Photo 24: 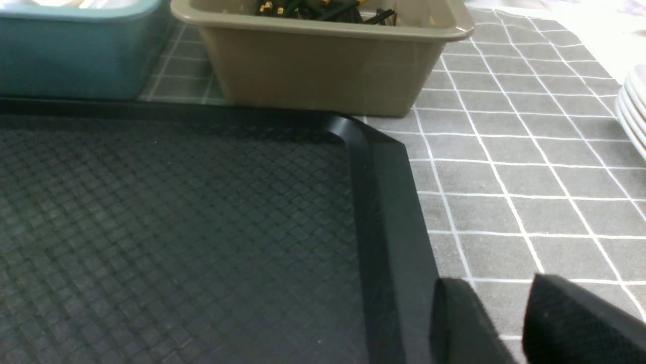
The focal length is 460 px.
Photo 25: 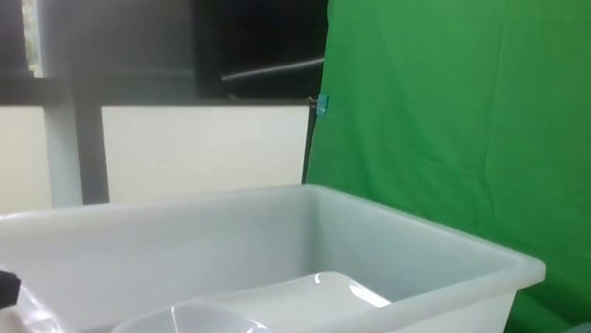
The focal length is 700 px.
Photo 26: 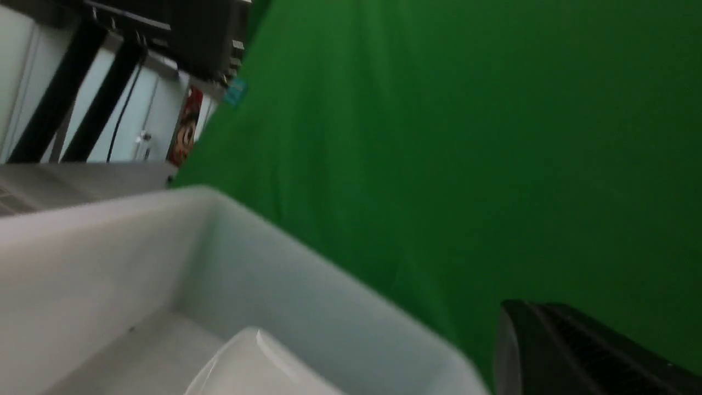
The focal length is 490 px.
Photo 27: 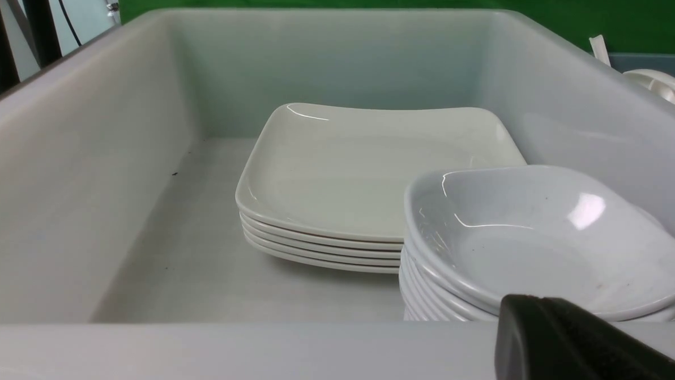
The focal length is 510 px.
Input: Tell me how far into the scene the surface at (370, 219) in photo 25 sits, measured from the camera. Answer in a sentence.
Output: From the lens, the surface at (370, 219) in photo 25 is about 91.5 centimetres away.
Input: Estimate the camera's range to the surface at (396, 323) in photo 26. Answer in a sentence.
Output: The depth of the surface at (396, 323) in photo 26 is 61.4 centimetres.
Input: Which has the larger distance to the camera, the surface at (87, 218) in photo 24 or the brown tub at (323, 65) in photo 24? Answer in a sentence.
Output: From the camera's viewpoint, the farther of the surface at (87, 218) in photo 24 and the brown tub at (323, 65) in photo 24 is the brown tub at (323, 65) in photo 24.
